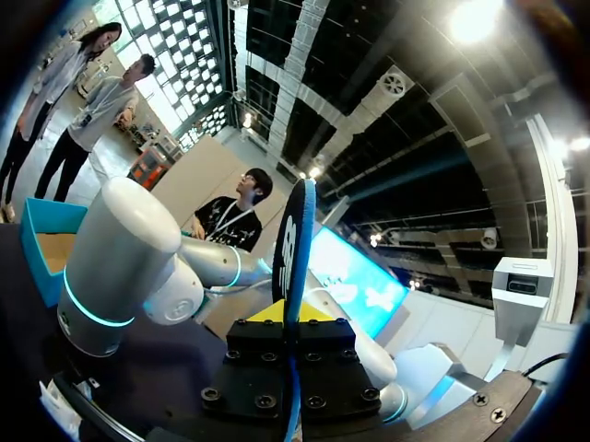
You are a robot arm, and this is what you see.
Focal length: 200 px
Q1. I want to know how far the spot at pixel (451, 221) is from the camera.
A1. 4.07 m

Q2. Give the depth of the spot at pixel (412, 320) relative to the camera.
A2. 2.22 m

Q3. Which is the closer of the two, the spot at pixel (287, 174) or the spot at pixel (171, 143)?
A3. The spot at pixel (171, 143)

